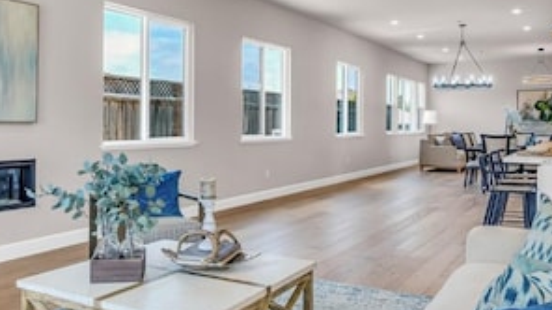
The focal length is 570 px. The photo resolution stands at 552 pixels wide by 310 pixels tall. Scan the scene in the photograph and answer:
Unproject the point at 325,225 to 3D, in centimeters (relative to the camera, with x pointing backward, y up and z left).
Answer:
(-621, -74, -53)

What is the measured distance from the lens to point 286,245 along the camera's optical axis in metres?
5.17

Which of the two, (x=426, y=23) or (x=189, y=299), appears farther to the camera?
(x=426, y=23)

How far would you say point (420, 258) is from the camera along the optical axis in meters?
4.78

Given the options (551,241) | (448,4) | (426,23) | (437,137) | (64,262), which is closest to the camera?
(551,241)

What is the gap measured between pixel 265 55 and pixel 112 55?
297 cm

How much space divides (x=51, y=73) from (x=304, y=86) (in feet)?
15.9

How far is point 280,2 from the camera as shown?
25.8 feet

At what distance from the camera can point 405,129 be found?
1429cm

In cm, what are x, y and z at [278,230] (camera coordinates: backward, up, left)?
(-581, -75, -2)

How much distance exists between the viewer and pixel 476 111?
624 inches

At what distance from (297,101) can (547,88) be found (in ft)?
30.8

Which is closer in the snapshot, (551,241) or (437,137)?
(551,241)

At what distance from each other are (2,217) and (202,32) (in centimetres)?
313

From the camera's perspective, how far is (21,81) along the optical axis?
448cm

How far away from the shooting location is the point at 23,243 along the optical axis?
462 centimetres

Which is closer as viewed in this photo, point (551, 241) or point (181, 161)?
point (551, 241)

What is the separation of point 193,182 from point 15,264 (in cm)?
242

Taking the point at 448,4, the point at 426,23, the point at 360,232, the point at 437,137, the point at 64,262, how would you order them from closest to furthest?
1. the point at 64,262
2. the point at 360,232
3. the point at 448,4
4. the point at 426,23
5. the point at 437,137

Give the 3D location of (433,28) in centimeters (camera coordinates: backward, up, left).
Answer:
(-1003, 226, -281)

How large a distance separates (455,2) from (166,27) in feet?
13.6

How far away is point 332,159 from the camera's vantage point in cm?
1000

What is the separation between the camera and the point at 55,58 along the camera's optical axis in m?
4.79
